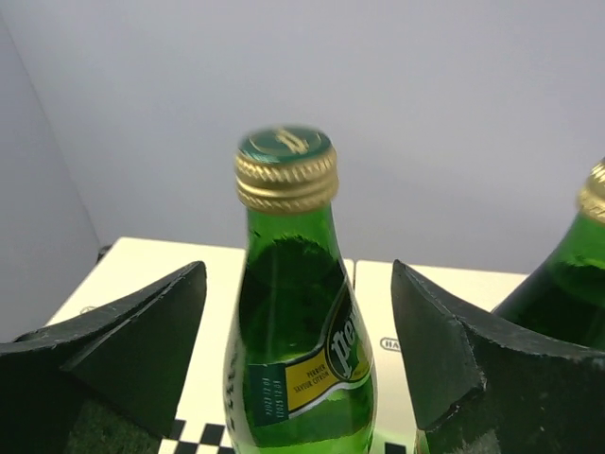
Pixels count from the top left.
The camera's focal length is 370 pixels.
Query: camera to pixel (500, 144) distance pls
Result: 41.4 cm
Query: What's the as-the-crow-flies distance from pixel (166, 424) to the green bottle @ (292, 312)?
Result: 5.0 cm
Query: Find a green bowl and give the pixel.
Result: I can't answer that: there isn't a green bowl in the photo.
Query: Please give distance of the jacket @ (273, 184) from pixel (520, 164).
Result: I don't see the jacket anywhere in the frame.
